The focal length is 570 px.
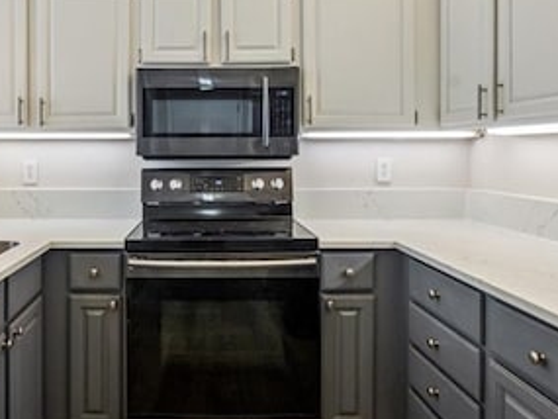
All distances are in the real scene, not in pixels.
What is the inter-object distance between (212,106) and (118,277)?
87cm

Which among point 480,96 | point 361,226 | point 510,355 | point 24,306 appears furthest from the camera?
point 361,226

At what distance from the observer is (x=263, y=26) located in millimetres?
2614

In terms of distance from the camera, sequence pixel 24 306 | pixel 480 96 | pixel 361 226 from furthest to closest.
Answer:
1. pixel 361 226
2. pixel 480 96
3. pixel 24 306

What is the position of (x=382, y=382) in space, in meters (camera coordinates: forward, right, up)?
(2.52, 0.40, -0.70)

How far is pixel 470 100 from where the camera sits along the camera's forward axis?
8.07ft

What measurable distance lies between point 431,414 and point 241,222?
109cm

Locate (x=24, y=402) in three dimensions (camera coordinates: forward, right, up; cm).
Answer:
(203, -94, -71)

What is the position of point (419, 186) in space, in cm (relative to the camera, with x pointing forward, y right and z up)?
(310, 71, 13)

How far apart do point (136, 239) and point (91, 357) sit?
1.79ft

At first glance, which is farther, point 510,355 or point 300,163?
point 300,163

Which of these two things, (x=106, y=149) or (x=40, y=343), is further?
(x=106, y=149)

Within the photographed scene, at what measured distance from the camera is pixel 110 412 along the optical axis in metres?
2.36

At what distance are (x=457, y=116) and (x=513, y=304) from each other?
1193 millimetres

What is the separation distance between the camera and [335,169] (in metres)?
3.04

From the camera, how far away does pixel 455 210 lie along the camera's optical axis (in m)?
3.10

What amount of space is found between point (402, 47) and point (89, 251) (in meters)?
1.71

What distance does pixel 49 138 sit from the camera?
2799 mm

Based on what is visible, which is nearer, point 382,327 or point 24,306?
point 24,306

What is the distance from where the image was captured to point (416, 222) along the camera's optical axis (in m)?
3.00

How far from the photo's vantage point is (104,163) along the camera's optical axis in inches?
113

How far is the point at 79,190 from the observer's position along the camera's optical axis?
9.34 feet

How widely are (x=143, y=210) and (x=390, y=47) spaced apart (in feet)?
4.62
